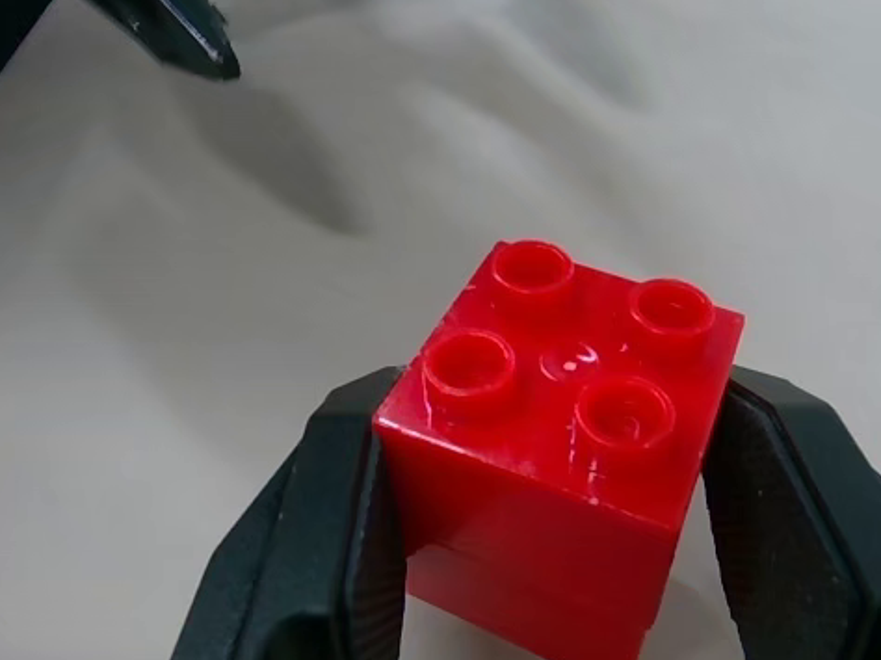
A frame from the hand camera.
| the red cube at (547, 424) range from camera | 7.5 cm |
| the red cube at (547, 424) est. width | 3.2 cm |
